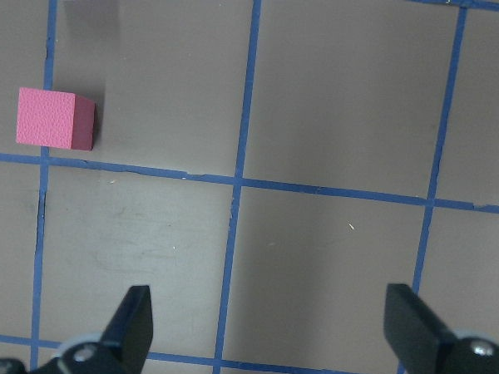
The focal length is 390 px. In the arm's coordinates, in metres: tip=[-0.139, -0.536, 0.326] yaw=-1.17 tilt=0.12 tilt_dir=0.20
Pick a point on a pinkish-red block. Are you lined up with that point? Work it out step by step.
Pinkish-red block: at (54, 119)
Spot straight below the gripper: (248, 206)
Gap right in the picture ~ -0.202 m
Gap up in the picture ~ 0.102 m
Picture right, in the arm's axes = (cos(yaw), sin(yaw)) = (cos(-1.17), sin(-1.17)) = (0.390, -0.921)
Picture up, in the arm's axes = (-sin(yaw), cos(yaw)) = (0.921, 0.390)
Move = gap right * picture right + gap up * picture up = -0.202 * (0.390, -0.921) + 0.102 * (0.921, 0.390) = (0.015, 0.226) m
Target = tip + move = (-0.139, -0.536) + (0.015, 0.226) = (-0.124, -0.310) m
Distance to move = sqrt(0.015**2 + 0.226**2) = 0.226 m
Lined up (within 0.02 m)? 0.226 >= 0.02, so no
